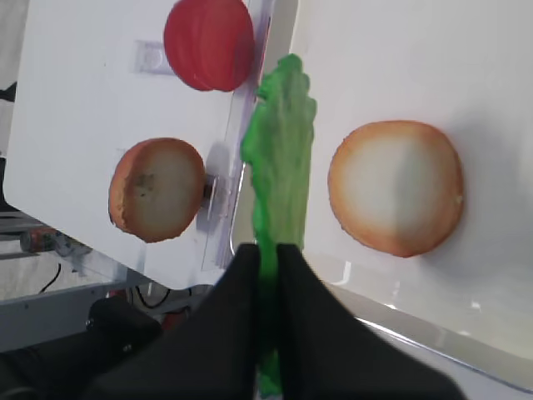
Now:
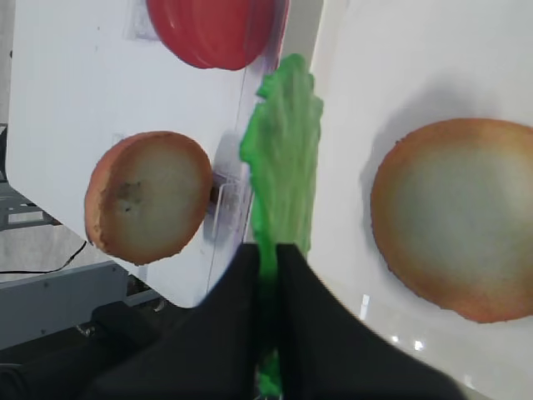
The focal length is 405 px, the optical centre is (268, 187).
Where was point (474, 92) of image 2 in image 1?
[394, 103]
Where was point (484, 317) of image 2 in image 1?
[406, 253]
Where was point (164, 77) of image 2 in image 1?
[163, 101]
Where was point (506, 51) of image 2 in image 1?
[413, 76]
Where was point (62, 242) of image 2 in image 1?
[27, 281]
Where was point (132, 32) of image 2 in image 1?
[136, 67]
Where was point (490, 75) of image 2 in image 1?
[404, 92]
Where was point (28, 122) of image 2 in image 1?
[30, 144]
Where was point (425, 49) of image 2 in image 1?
[361, 76]
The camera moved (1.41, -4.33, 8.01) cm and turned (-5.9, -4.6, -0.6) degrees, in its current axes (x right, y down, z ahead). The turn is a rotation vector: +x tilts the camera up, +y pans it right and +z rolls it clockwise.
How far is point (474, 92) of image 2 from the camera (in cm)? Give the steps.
Same point in image 1: (394, 103)
Lens distortion: small
With the camera's turn undone = (394, 103) rotated by (5.9, 4.6, 0.6) degrees = (436, 57)
Parallax in x = 436 - 474 = -38 px
Pixels from centre = 436 - 268 = 168 px
Depth = (focal length * move right - pixels from centre * move ahead) / parallax = (405 * 1.41 - 168 * 8.01) / (-38) = (571.05 - 1345.68) / (-38) = -774.63 / (-38) = 20.4 cm
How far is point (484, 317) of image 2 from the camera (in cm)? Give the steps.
Same point in image 1: (406, 253)
Lens distortion: small
With the camera's turn undone = (406, 253) rotated by (5.9, 4.6, 0.6) degrees = (441, 214)
Parallax in y = 214 - 317 = -103 px
Pixels from centre = 214 - 187 = 27 px
Depth = (focal length * move down - pixels from centre * move ahead) / parallax = (405 * (-4.33) - 27 * 8.01) / (-103) = (-1753.65 - 216.27) / (-103) = -1969.92 / (-103) = 19.1 cm
